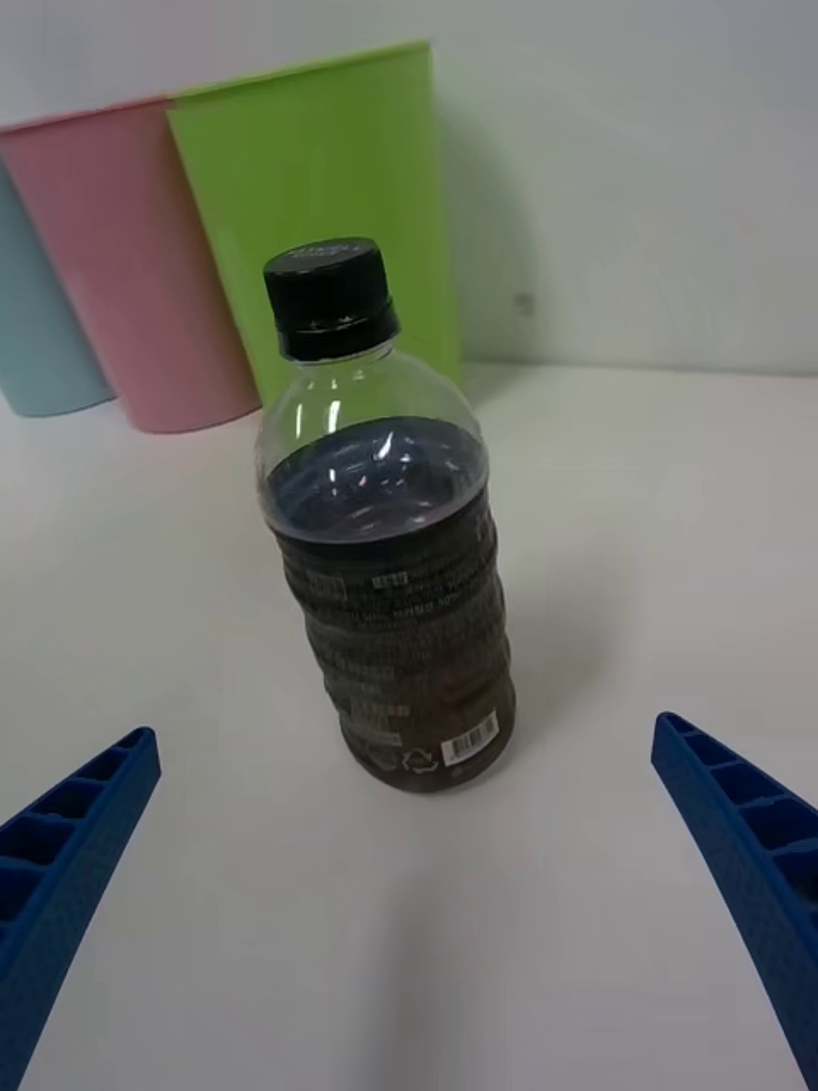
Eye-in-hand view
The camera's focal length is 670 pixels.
Give me the range from the camera to the PET bottle at (387, 546). I need it in centimeters. -> ~17.8 cm
Measure the width of the PET bottle at (387, 546) from the image. I need it in centimeters. -> ~6.3 cm
How far is the PET bottle at (387, 546) to the lime green bin at (326, 224) (centimeters)? -> ~26.4 cm
i need the depth for the lime green bin at (326, 224)
I need it in centimeters. -> ~36.8 cm
